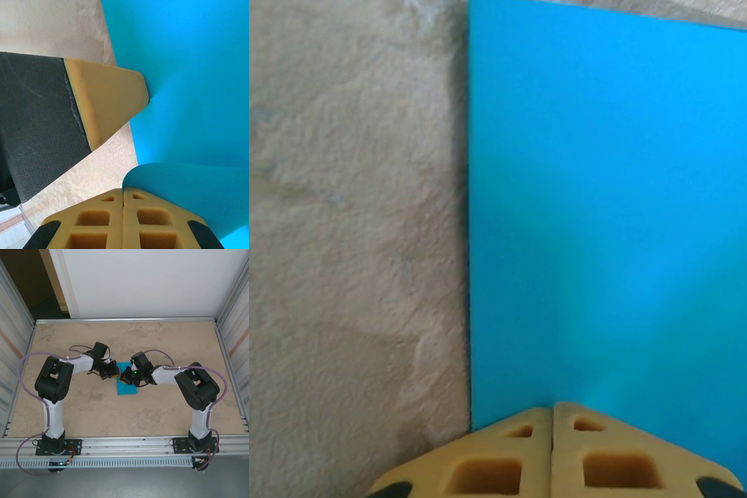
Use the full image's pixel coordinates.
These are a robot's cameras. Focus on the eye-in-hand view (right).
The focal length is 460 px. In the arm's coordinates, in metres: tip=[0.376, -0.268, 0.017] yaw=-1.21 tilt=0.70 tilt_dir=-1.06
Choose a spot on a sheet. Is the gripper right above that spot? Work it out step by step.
Sheet: pixel (632, 190)
Going straight down, the gripper lands at: (548, 424)
Gap right in the picture ≈ 0.018 m
Gap up in the picture ≈ 0.047 m
Picture right, in the arm's axes = (cos(yaw), sin(yaw)) = (cos(-1.21), sin(-1.21)) = (0.353, -0.936)
Picture up, in the arm's axes = (-sin(yaw), cos(yaw)) = (0.936, 0.353)
Move = gap right × picture right + gap up × picture up = 0.018 × (0.353, -0.936) + 0.047 × (0.936, 0.353) = (0.050, 0.000) m
Goal = tip + move = (0.376, -0.268) + (0.050, 0.000) = (0.426, -0.268) m
Length of the move = √(0.050² + 0.000²) = 0.050 m
Lined up (within 0.02 m)? 0.050 ≥ 0.02, so no
